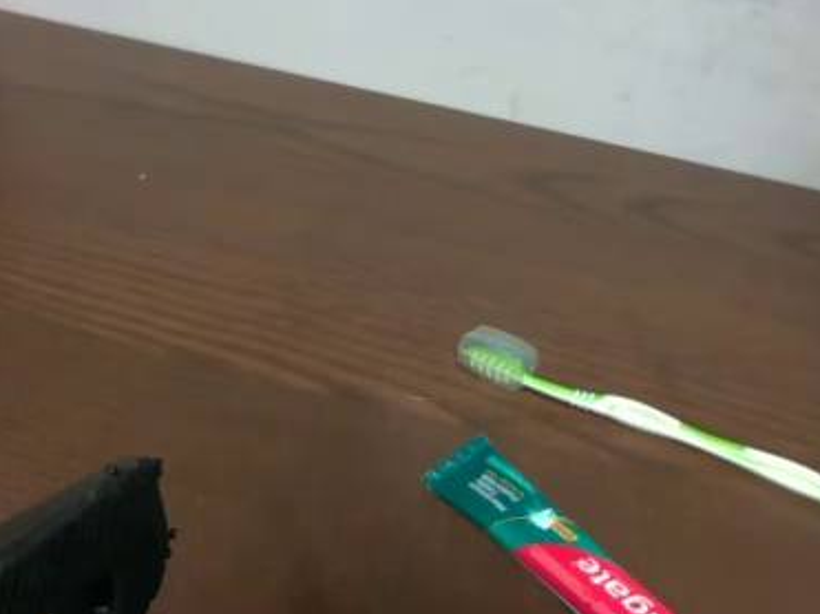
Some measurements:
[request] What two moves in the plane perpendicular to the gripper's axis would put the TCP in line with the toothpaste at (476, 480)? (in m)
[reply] 0.006 left, then 0.145 down
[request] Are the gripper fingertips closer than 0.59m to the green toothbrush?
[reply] Yes
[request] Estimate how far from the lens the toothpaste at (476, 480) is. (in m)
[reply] 0.290
